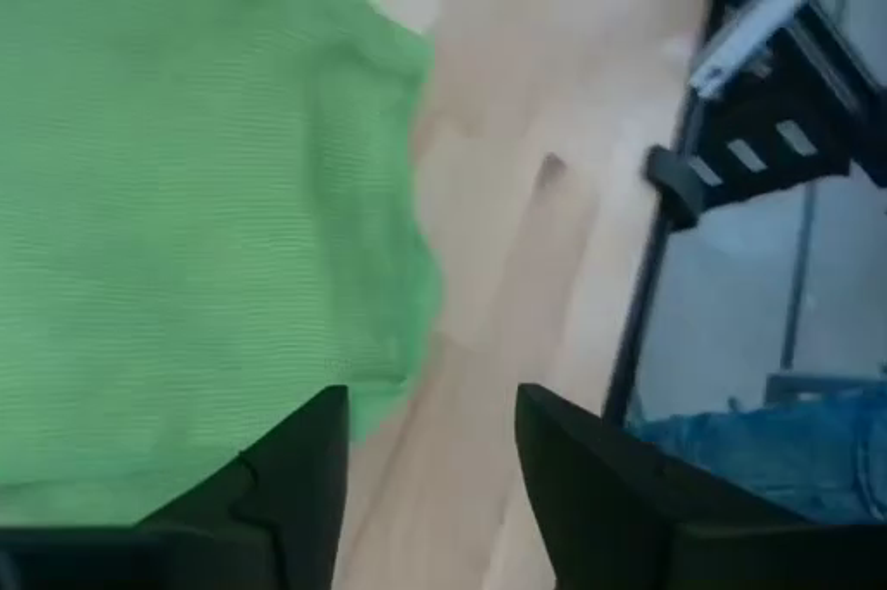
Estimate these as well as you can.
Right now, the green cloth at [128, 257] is 122 millimeters from the gripper tips.
